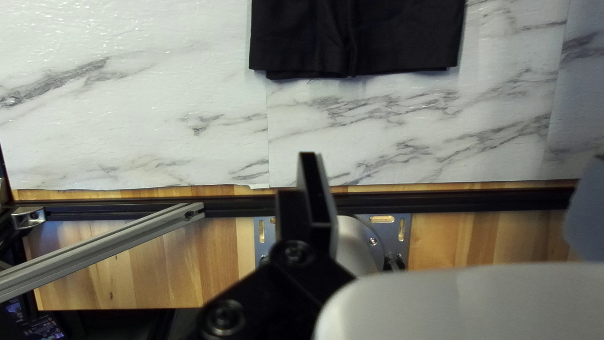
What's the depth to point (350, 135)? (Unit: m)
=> 0.525 m
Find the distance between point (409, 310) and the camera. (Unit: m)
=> 0.075 m
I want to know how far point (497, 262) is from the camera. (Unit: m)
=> 0.603 m
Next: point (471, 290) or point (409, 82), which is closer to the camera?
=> point (471, 290)
